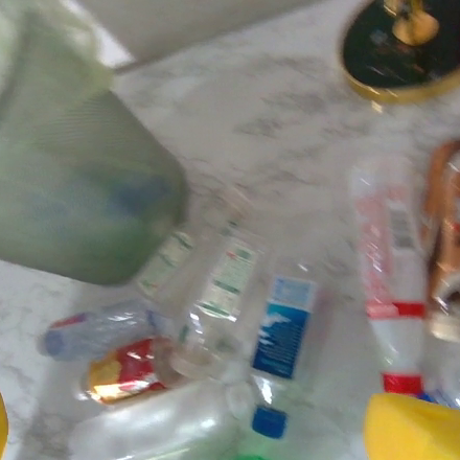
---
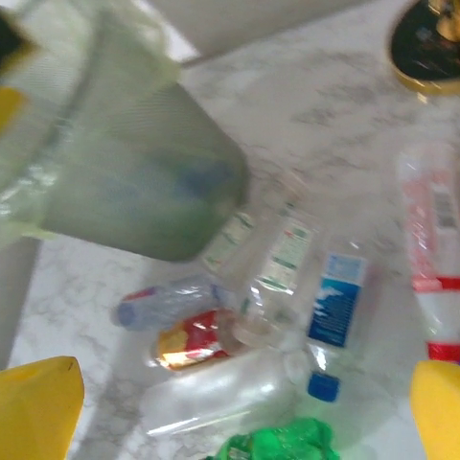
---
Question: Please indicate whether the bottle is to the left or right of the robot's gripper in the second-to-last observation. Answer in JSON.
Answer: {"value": "left"}

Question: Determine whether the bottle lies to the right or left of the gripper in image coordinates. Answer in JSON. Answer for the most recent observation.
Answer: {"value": "left"}

